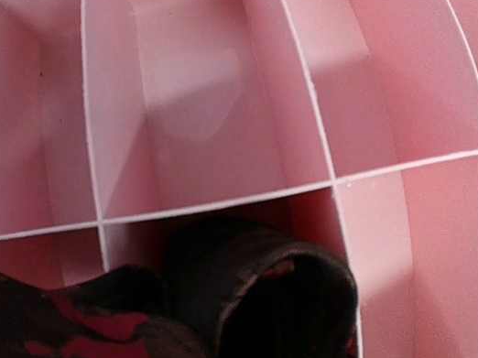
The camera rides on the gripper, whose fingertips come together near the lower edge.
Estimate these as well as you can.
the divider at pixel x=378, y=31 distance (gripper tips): 0.150 metres
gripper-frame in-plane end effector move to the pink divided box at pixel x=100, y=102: left: 0.033 metres and up: 0.074 metres
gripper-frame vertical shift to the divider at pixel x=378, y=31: up: 0.104 metres
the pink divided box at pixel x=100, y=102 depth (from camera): 0.085 metres
